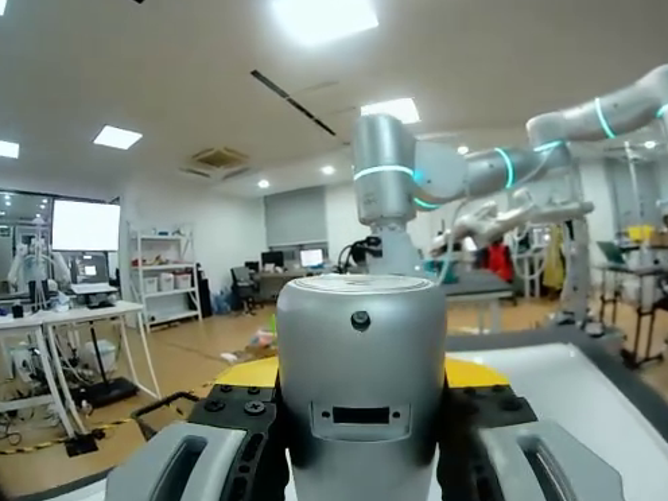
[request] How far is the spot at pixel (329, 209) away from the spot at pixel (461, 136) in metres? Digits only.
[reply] 2.76
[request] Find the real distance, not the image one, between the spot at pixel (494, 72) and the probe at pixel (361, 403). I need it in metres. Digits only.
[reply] 3.06
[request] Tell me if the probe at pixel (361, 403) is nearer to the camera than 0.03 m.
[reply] nope
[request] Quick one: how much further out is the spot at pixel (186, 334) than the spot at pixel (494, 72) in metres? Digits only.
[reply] 1.47
